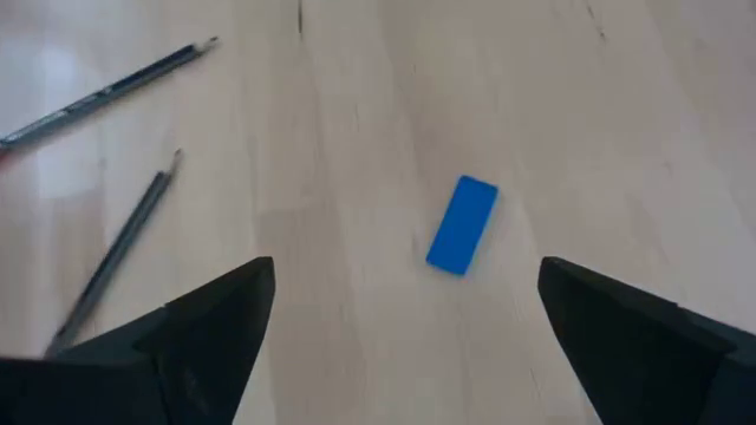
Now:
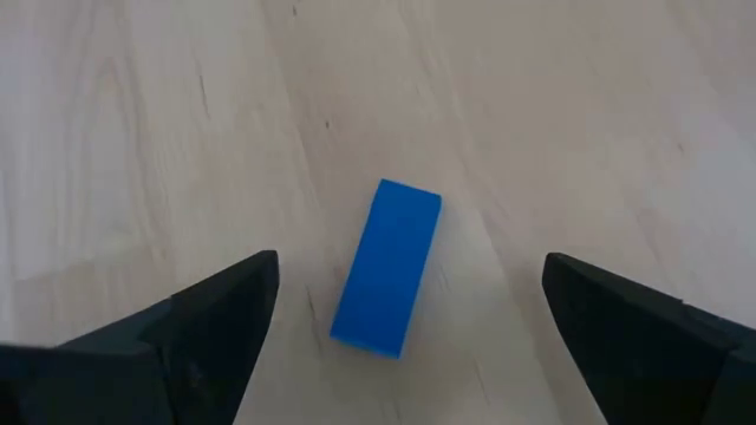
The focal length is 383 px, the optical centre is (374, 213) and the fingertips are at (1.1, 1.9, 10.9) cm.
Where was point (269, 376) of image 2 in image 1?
[385, 283]
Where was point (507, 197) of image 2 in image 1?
[541, 195]
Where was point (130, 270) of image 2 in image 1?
[314, 216]
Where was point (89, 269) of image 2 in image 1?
[293, 213]
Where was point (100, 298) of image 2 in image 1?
[299, 234]
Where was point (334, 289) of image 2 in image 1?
[430, 236]
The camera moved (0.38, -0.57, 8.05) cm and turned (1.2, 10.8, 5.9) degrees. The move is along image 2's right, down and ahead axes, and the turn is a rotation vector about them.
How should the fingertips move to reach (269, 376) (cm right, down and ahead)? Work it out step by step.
Same point in image 1: (385, 283)
Lens distortion: small
Without the rotation = (385, 283) rotated by (-1.2, -10.8, -5.9) degrees = (320, 294)
Parallax in y = 294 - 376 = -82 px
Pixels from centre = 294 - 213 = 81 px
Depth = (focal length × move down - pixels from centre × move ahead) / parallax = (383 × (-0.57) - 81 × 8.05) / (-82) = (-218.31 - 652.05) / (-82) = -870.36 / (-82) = 10.6 cm
Right of the camera = (x - centre x) × depth / focal length = (269 - 374) × 10.6 / 383 = -2.9 cm
Down from the camera = (y - centre y) × depth / focal length = (376 - 213) × 10.6 / 383 = 4.5 cm
Offset = (right, down, depth) - fingertips = (-2.9, 4.5, 10.6) - (1.1, 1.9, 10.9) = (-4.0, 2.6, -0.3) cm
Between the fingers? no
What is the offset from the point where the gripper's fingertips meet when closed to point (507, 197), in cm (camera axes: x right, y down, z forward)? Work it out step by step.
Same point in image 1: (541, 195)
Lens distortion: small
Without the rotation = (541, 195) rotated by (-1.2, -10.8, -5.9) degrees = (459, 191)
Parallax in x = 459 - 507 = -48 px
Pixels from centre = 459 - 374 = 85 px
Depth = (focal length × move right - pixels from centre × move ahead) / parallax = (383 × 0.38 - 85 × 8.05) / (-48) = (145.54 - 684.25) / (-48) = -538.71 / (-48) = 11.2 cm
Right of the camera = (x - centre x) × depth / focal length = (507 - 374) × 11.2 / 383 = 3.9 cm
Down from the camera = (y - centre y) × depth / focal length = (197 - 213) × 11.2 / 383 = -0.5 cm
Offset = (right, down, depth) - fingertips = (3.9, -0.5, 11.2) - (1.1, 1.9, 10.9) = (2.8, -2.4, 0.3) cm
Between the fingers? no
